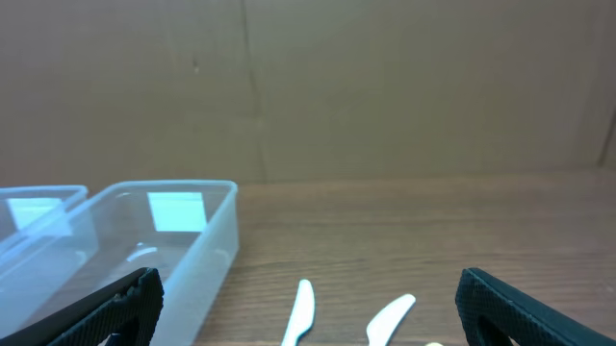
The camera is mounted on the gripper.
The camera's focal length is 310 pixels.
Relative to the camera, the spot at pixel (147,20) sits at a depth of 53 cm.
From the lens, the spot at pixel (538,49) is about 53 cm away.
Between the spot at pixel (48,174) and the spot at pixel (211,192), the lens is nearest to the spot at pixel (211,192).
Comparing the spot at pixel (468,241) with the spot at pixel (574,313), the object at greater depth is the spot at pixel (468,241).
